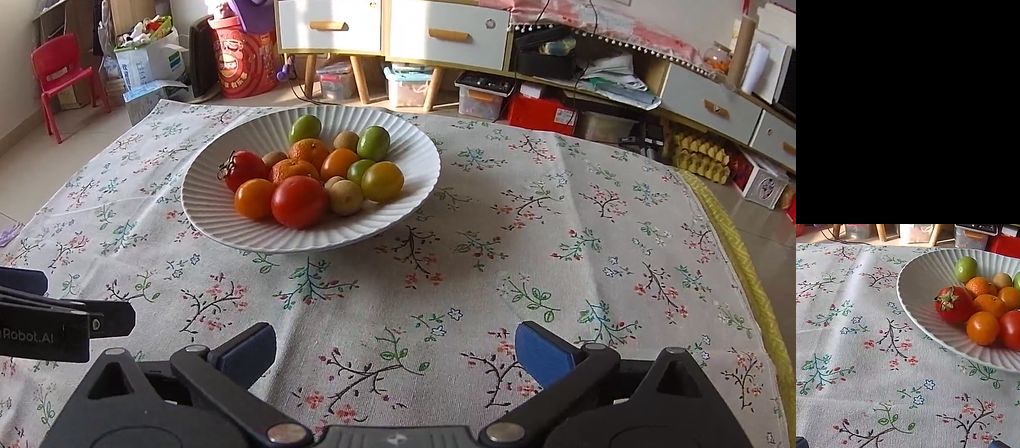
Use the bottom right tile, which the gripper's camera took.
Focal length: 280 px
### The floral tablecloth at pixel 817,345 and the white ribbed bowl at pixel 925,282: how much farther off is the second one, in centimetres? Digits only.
4.0

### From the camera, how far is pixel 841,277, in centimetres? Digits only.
34.9

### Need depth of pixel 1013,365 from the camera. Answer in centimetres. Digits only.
20.6

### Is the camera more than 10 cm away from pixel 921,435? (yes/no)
yes

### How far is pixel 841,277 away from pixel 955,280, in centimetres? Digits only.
14.4

